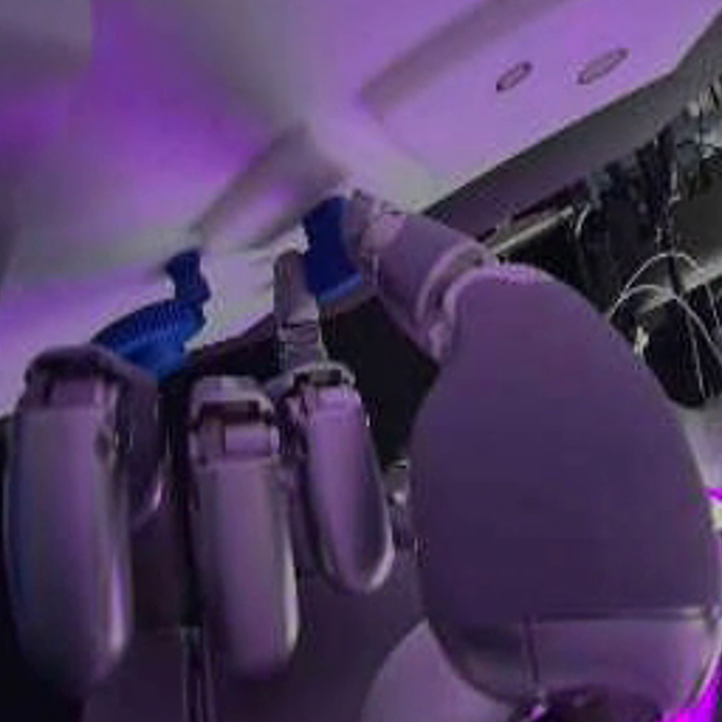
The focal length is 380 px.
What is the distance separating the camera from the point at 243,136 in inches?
3.54

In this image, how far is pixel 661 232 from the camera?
52.3cm

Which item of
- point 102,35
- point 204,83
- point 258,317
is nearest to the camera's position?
point 102,35

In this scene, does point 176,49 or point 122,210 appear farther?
point 122,210

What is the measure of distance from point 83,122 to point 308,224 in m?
0.093

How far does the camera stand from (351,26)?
0.231ft

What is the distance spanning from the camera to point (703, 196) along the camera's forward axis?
2.895 ft

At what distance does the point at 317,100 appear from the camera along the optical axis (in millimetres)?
90

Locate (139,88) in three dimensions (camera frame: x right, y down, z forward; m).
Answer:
(-0.043, -0.040, 0.058)

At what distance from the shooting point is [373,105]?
0.095 m

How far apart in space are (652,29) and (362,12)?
11.7 centimetres

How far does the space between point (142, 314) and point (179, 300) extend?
3.4 centimetres

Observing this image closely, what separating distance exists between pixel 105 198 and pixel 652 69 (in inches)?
9.29

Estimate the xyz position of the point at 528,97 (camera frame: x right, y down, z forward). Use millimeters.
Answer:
(62, -79, 120)

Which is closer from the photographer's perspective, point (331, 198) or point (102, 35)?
point (102, 35)

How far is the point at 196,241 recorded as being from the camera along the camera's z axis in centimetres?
12.9

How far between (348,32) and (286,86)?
18mm

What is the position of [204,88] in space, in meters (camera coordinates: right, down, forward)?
(-0.034, -0.045, 0.068)

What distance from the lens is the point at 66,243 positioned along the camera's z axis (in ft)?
0.276

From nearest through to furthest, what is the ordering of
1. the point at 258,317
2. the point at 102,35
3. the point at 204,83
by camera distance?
1. the point at 102,35
2. the point at 204,83
3. the point at 258,317

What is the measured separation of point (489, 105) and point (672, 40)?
0.334 ft

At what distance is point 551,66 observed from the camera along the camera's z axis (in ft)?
0.326

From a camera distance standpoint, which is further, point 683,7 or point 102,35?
point 683,7
